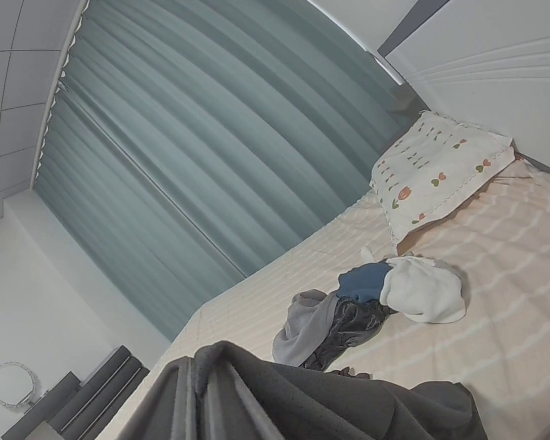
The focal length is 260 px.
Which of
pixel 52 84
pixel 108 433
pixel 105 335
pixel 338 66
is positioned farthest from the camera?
pixel 105 335

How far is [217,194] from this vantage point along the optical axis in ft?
6.395

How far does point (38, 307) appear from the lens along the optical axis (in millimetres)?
2156

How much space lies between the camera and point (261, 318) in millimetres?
1101

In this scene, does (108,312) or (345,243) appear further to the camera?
(108,312)

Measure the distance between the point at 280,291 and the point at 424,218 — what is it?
2.289ft

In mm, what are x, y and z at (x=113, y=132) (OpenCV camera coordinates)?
(-1341, -782, 1894)

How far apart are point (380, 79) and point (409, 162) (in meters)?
0.758

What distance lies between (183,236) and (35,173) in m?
2.305

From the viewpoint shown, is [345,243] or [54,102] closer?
[345,243]

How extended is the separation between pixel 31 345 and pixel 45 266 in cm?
99.4

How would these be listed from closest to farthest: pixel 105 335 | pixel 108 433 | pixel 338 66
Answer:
pixel 108 433 < pixel 338 66 < pixel 105 335

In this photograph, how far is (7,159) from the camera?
1.802m

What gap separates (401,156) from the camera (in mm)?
1056

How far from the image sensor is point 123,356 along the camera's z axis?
2.410 metres

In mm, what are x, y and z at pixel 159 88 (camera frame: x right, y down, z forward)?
(-792, -984, 1675)

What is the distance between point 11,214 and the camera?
2165 mm

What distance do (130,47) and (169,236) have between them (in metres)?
1.639

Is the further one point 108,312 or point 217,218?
point 108,312

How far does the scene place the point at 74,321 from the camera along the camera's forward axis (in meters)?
2.406

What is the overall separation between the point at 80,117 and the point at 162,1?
4.350 feet

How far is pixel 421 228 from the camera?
74.8cm

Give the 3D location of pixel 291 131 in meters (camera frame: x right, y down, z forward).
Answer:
(0.119, -0.550, 1.651)
